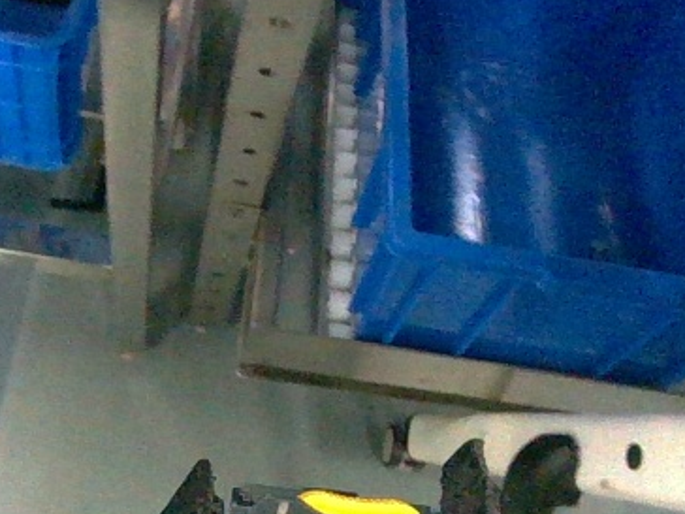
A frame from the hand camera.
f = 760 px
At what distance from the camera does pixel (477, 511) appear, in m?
It's about 0.079 metres away.

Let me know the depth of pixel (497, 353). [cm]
That's 69.1 centimetres.

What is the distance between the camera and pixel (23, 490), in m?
Maybe 0.834 metres.

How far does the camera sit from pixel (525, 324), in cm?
That's 64.5 centimetres.

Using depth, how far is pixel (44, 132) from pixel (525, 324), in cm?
Around 49.2 centimetres.

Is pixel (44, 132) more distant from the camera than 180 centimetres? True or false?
False

